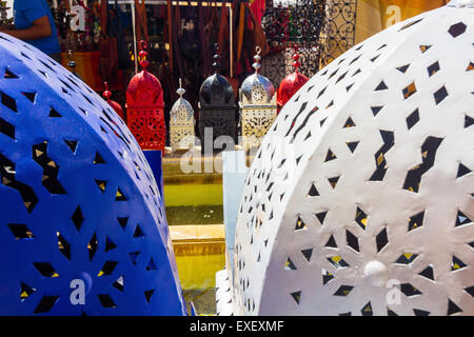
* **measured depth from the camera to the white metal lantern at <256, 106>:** 2.78 m
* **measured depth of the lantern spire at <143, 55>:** 2.68 m
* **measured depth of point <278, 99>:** 2.81 m
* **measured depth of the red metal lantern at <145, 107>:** 2.68 m
